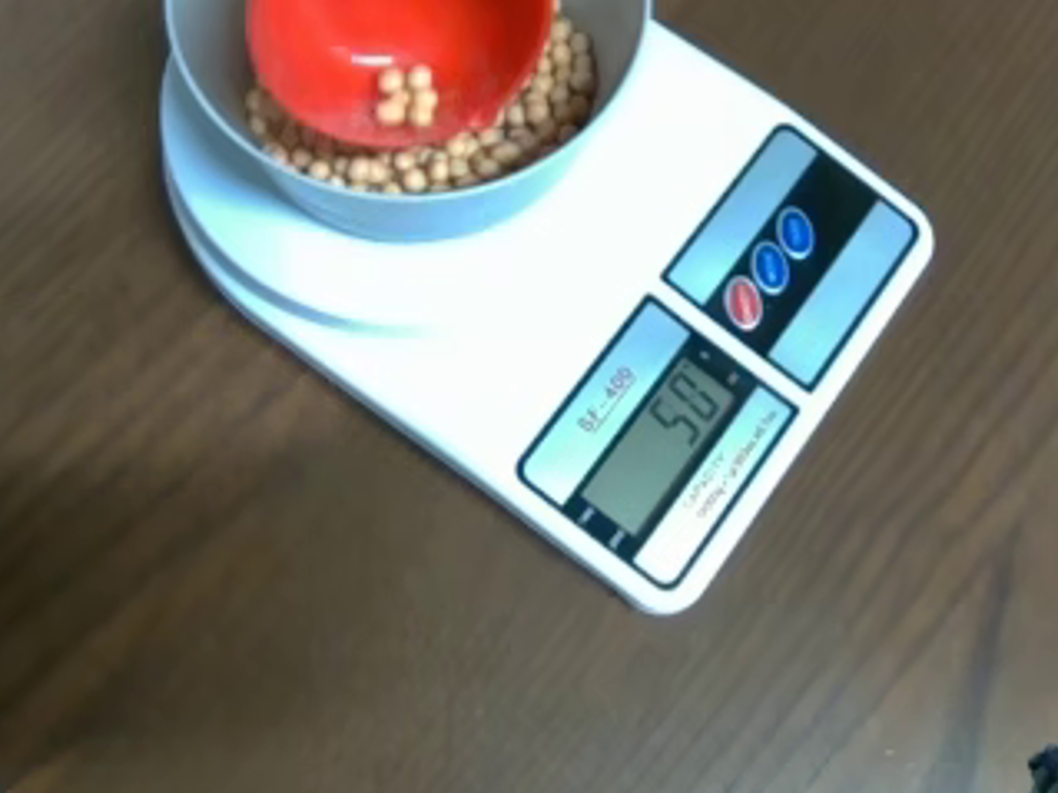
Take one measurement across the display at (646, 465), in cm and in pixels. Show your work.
True size ≈ 5.1 cm
Opposite edges: (610, 515), (712, 376)
Apparent size = √((712 − 610)² + (515 − 376)²) = 172 px
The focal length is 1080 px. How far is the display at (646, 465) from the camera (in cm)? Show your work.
Depth = focal length × true size / apparent size = 1080 × 5.1 / 172 = 32.0 cm
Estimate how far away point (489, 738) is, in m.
0.30
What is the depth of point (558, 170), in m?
0.26
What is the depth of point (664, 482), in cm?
30.3
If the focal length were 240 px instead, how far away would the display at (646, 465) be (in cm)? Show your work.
Depth = focal length × true size / apparent size = 240 × 5.1 / 172 = 7.1 cm
